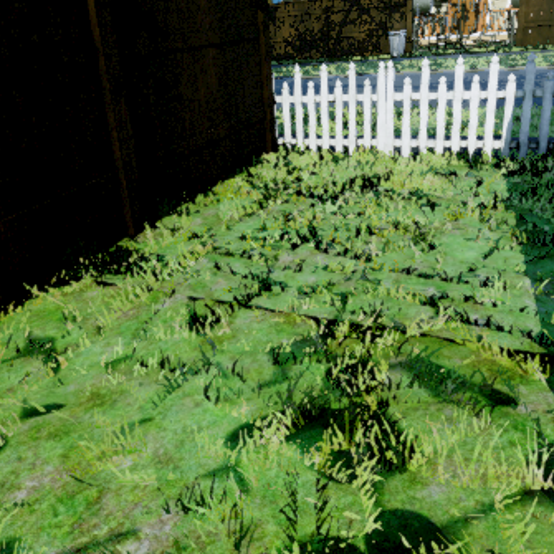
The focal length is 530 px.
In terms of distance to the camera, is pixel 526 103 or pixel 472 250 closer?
pixel 472 250

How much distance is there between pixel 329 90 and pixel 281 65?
8.47 m

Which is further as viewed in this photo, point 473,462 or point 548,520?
point 473,462

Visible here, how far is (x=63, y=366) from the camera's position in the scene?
292 cm

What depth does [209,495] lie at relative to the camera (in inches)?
83.7

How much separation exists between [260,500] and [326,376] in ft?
2.62

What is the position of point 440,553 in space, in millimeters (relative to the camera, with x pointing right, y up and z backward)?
(501, -849, -1776)

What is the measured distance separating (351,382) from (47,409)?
1506 mm

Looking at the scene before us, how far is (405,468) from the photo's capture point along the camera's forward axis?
2.19 metres

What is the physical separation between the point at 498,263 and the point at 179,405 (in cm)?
243

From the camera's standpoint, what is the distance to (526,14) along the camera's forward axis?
18.8m

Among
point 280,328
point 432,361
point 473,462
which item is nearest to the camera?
point 473,462

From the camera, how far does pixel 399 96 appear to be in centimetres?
648

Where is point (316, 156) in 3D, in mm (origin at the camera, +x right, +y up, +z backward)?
(503, 1614, -6907)

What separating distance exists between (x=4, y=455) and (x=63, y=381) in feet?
1.71

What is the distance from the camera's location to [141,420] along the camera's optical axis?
251 cm

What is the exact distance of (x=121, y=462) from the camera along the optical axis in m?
2.29

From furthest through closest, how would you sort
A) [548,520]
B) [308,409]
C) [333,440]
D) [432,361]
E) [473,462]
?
[432,361], [308,409], [333,440], [473,462], [548,520]

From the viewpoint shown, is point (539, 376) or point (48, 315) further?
point (48, 315)

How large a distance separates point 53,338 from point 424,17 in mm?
23134

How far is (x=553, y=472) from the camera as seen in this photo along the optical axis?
210 cm

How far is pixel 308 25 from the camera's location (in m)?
21.7

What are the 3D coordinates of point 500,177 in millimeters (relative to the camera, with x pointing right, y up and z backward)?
(2359, 1083, -5739)
